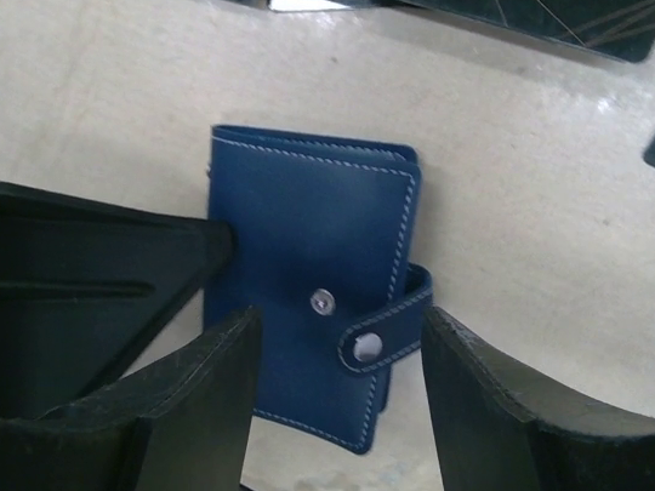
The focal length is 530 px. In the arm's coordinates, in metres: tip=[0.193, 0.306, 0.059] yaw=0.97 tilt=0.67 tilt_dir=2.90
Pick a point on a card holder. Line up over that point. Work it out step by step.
Card holder: pixel (312, 198)
Where the gripper would land: (359, 296)
Offset right in the picture ~ -0.016 m
Offset up in the picture ~ 0.032 m
Picture right, in the arm's axes = (cos(yaw), sin(yaw)) = (cos(0.97), sin(0.97)) = (0.565, 0.825)
Picture up, in the arm's axes = (-sin(yaw), cos(yaw)) = (-0.825, 0.565)
Move = offset right * picture right + offset up * picture up = -0.016 * (0.565, 0.825) + 0.032 * (-0.825, 0.565) = (-0.035, 0.005) m
Goal = tip + move = (0.193, 0.306) + (-0.035, 0.005) = (0.158, 0.311) m
Distance to move = sqrt((-0.035)**2 + 0.005**2) = 0.035 m
Lined up before the move (within 0.02 m)? 0.035 >= 0.02, so no
